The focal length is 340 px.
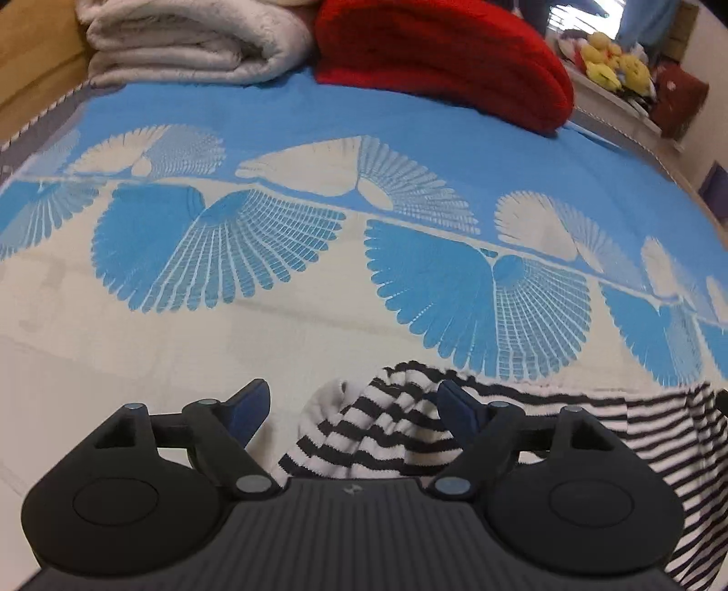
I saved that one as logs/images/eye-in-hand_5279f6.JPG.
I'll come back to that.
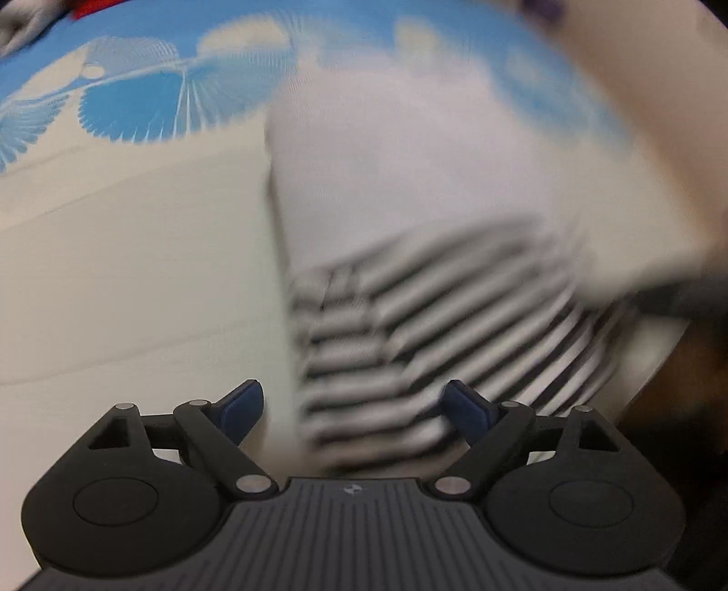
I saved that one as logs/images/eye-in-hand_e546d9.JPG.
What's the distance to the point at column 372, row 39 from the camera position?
Estimated at 40.1 cm.
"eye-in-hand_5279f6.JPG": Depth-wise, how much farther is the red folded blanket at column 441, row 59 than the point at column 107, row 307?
Close to 27.6 cm.
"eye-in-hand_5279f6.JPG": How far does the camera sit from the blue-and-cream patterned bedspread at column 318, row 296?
Estimated at 26.4 cm.
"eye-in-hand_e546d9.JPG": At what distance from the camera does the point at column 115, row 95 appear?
Roughly 25.0 cm.
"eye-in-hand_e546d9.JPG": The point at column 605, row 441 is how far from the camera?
6.8 cm or so.
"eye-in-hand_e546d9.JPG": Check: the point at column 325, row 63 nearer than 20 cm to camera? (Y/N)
N
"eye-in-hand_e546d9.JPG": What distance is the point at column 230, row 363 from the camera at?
Depth: 17.4 cm.
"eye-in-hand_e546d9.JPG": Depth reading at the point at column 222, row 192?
Depth: 21.8 cm.
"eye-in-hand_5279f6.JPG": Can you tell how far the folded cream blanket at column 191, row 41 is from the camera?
Roughly 45.1 cm from the viewpoint.
